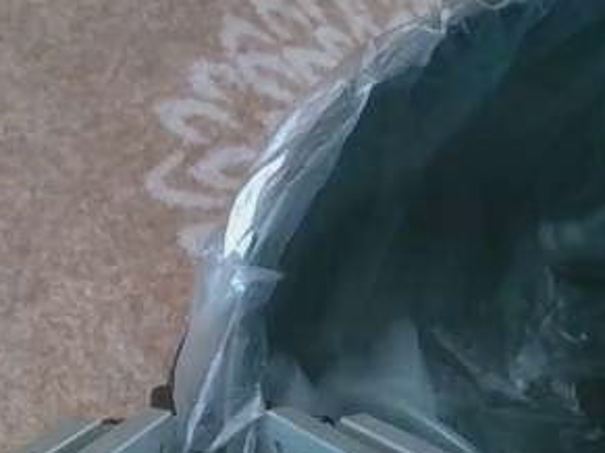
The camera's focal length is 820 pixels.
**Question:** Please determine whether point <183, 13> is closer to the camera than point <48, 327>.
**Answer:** no

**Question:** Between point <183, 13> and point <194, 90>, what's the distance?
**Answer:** 7.3 centimetres

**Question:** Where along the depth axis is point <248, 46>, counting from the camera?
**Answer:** 59.7 centimetres

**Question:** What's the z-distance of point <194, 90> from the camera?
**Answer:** 56.1 centimetres

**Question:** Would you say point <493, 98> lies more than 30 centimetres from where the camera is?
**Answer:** no

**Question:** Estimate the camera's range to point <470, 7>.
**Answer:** 19.0 centimetres

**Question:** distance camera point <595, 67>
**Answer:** 21.6 centimetres

